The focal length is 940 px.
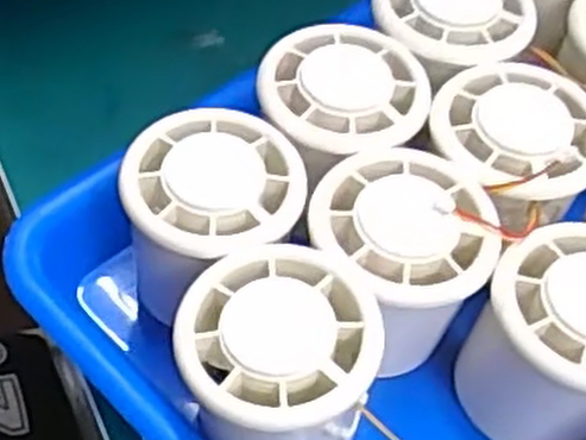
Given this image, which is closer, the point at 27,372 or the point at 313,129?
the point at 313,129

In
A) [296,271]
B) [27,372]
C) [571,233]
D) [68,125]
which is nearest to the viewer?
[296,271]

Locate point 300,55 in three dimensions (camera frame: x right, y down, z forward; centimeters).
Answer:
(0.2, -5.6, 33.5)

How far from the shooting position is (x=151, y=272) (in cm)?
29.0

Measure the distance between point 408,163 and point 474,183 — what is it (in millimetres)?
21

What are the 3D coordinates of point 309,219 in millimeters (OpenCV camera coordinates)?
(5, 0, 292)

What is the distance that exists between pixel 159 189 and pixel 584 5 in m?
0.178

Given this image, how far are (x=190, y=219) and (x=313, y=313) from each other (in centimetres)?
5.0

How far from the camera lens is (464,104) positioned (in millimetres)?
331

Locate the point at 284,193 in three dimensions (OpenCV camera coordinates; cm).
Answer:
(-0.3, -0.8, 29.8)

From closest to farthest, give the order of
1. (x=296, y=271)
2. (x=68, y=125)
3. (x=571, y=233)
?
1. (x=296, y=271)
2. (x=571, y=233)
3. (x=68, y=125)

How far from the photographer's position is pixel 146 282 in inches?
11.43

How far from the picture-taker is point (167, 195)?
29.0cm

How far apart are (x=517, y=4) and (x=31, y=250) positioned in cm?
19.7

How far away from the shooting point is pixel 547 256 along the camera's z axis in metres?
0.296

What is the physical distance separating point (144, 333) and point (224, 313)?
40mm

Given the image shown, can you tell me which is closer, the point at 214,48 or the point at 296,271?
the point at 296,271

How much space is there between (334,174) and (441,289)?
51 millimetres

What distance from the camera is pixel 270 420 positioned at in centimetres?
24.8

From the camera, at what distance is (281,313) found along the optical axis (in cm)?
26.5

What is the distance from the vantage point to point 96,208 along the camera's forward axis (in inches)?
12.80

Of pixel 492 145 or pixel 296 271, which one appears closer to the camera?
pixel 296 271

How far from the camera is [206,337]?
263mm
